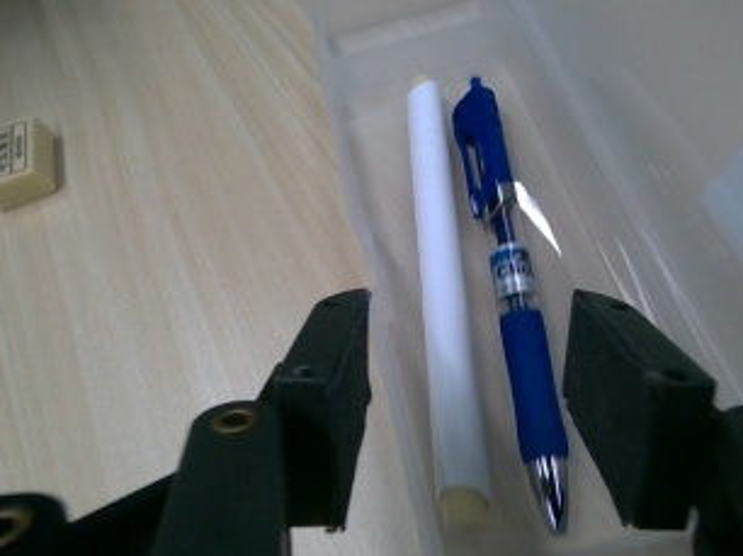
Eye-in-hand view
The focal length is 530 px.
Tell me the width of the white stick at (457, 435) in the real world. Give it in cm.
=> 1.1 cm
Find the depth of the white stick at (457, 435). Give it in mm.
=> 124 mm
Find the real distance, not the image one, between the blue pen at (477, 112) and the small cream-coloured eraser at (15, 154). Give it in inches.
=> 6.7 in
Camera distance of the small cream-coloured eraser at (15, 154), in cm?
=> 19.4 cm
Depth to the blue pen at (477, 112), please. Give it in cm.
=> 17.5 cm
